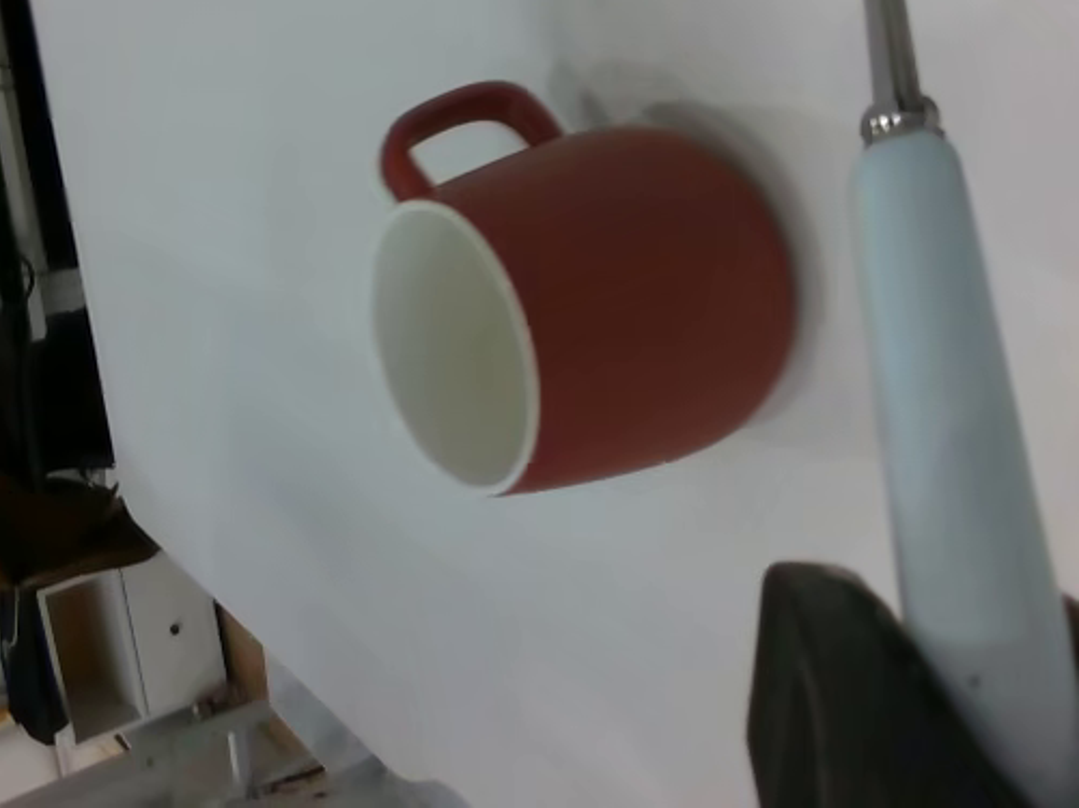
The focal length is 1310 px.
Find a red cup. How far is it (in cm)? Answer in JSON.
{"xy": [589, 296], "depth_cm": 30.5}
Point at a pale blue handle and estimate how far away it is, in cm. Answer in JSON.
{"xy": [981, 597], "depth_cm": 10.2}
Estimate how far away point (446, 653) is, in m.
0.57
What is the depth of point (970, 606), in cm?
10.2
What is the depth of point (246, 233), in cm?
65.1
